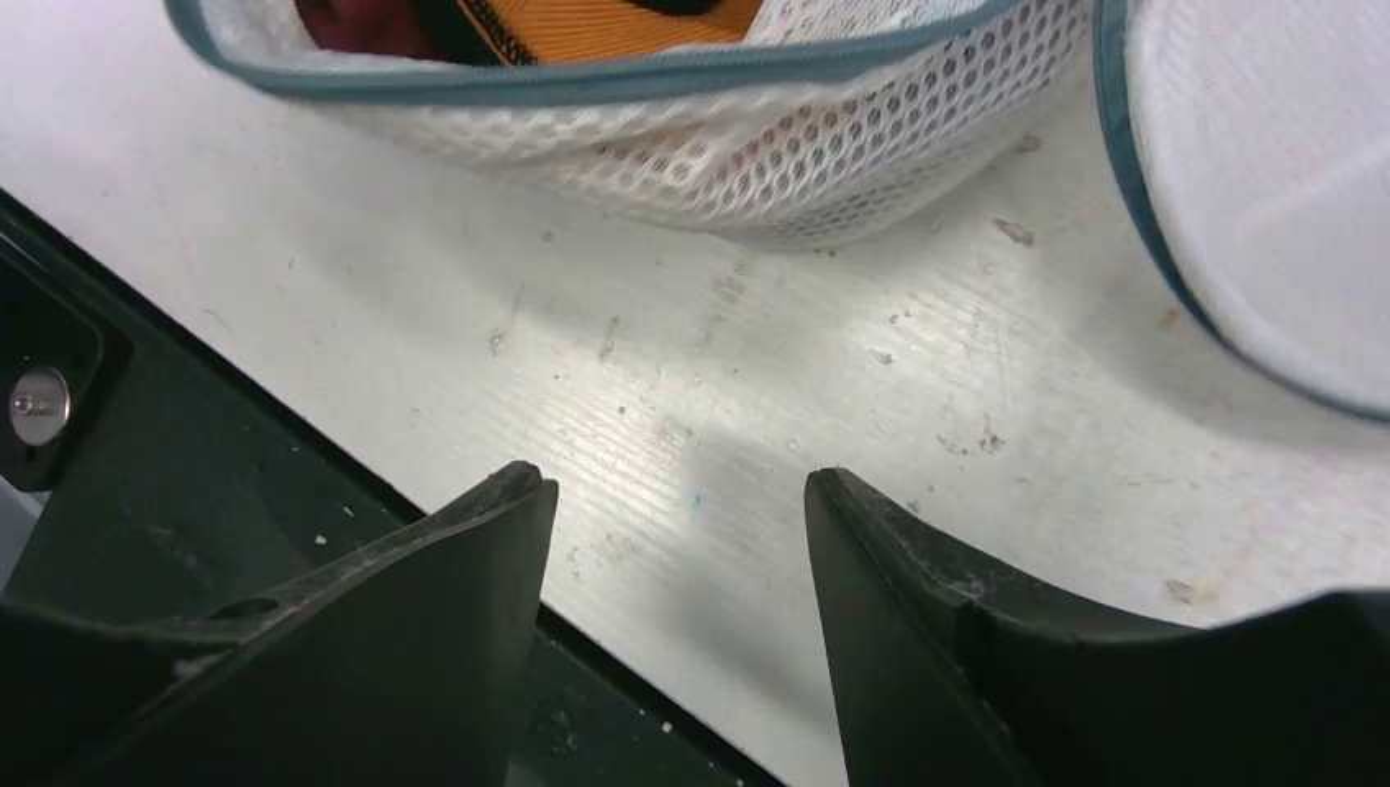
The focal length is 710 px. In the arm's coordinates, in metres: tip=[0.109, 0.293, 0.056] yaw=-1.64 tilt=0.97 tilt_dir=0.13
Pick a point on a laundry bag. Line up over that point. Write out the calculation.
Laundry bag: at (774, 140)
Going straight down, the gripper lands at: (730, 470)
Error right in the picture ≈ 0.026 m
Error up in the picture ≈ 0.059 m
Picture right, in the arm's axes = (cos(yaw), sin(yaw)) = (cos(-1.64), sin(-1.64)) = (-0.069, -0.998)
Picture up, in the arm's axes = (-sin(yaw), cos(yaw)) = (0.998, -0.069)
Move = error right * picture right + error up * picture up = 0.026 * (-0.069, -0.998) + 0.059 * (0.998, -0.069) = (0.057, -0.030) m
Target = tip + move = (0.109, 0.293) + (0.057, -0.030) = (0.166, 0.263) m
Length of the move = sqrt(0.057^2 + (-0.030)^2) = 0.064 m
Lined up to begin with (within 0.02 m)? 0.064 >= 0.02, so no
